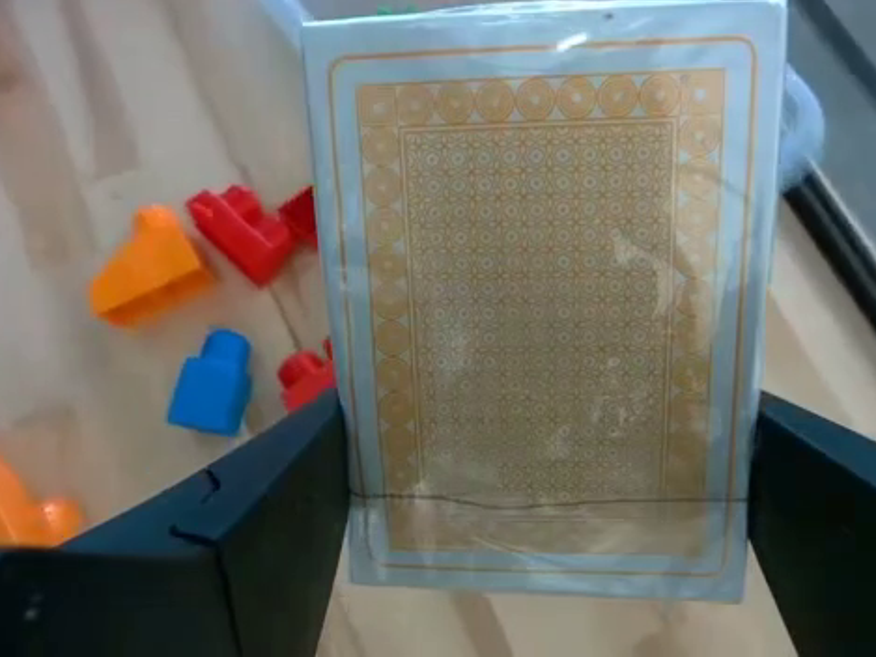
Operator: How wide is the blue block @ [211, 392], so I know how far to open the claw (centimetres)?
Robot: 3.7 centimetres.
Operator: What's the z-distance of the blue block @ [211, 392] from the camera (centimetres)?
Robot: 34.1 centimetres.
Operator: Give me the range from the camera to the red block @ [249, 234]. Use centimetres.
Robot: 37.1 centimetres.
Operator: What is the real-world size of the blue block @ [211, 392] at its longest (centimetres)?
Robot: 6.0 centimetres.
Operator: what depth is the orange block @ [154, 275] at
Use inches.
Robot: 14.1 inches.
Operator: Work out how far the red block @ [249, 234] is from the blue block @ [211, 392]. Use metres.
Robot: 0.098 metres.
